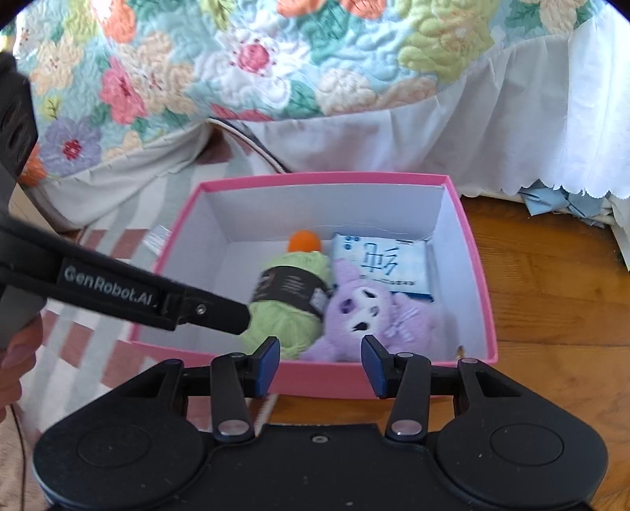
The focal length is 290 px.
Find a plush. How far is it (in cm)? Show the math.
Pixel: (362, 307)
Opposite edges: (326, 311), (427, 346)
Span in pixels = √((427 - 326)² + (346 - 311)²) = 107 px
Physical span ≈ 9.2 cm
Distance from the camera = focal length · physical span / span in pixels = 290 · 9.2 / 107 = 24.9 cm
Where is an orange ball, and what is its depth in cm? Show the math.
Pixel: (302, 242)
Opposite edges: (289, 241), (320, 241)
Span in pixels = 320 - 289 = 31 px
Physical span ≈ 3.7 cm
Distance from the camera = focal length · physical span / span in pixels = 290 · 3.7 / 31 = 34.6 cm
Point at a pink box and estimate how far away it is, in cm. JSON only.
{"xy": [232, 226], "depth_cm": 37.2}
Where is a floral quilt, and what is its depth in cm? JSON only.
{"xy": [272, 66], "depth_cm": 27.2}
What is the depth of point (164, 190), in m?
0.487
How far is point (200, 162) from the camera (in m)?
0.481
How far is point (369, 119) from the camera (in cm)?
27.3
